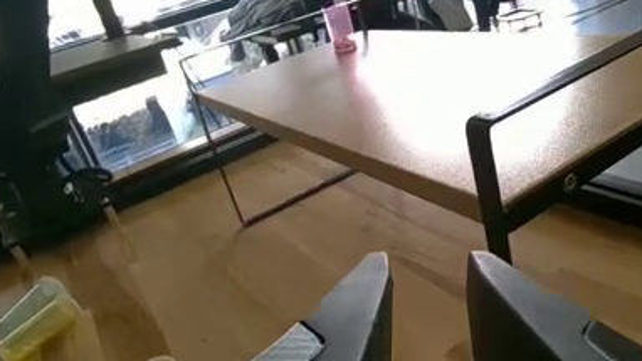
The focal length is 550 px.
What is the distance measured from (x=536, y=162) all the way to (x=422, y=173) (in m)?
0.05

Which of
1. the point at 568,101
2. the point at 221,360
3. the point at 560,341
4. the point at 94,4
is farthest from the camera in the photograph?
the point at 94,4

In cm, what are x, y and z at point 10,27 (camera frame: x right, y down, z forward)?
(-31.6, -15.7, 59.8)

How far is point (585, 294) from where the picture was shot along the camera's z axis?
347 mm

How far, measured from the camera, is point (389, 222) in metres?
0.51

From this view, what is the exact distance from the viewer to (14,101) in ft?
2.09

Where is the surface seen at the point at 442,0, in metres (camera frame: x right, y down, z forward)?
(0.737, -1.081, 3.208)

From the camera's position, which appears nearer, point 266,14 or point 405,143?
point 405,143

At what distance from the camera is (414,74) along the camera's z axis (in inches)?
15.08

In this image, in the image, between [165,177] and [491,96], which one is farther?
[165,177]

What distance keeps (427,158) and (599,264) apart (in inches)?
8.29

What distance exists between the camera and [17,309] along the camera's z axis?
0.51 metres

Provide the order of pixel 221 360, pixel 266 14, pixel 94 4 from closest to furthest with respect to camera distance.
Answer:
pixel 221 360
pixel 94 4
pixel 266 14

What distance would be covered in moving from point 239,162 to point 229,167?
0.051 ft

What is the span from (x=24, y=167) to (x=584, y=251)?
61.0 centimetres

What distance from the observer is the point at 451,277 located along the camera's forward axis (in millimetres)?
407

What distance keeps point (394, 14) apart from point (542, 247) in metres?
2.24

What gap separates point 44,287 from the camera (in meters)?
0.52

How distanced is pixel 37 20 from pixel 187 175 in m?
0.26

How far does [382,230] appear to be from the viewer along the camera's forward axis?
0.50 meters

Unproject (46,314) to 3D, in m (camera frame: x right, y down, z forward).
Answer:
(-0.231, 0.115, 0.492)

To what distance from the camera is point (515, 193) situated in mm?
191

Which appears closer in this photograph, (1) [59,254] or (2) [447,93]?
(2) [447,93]
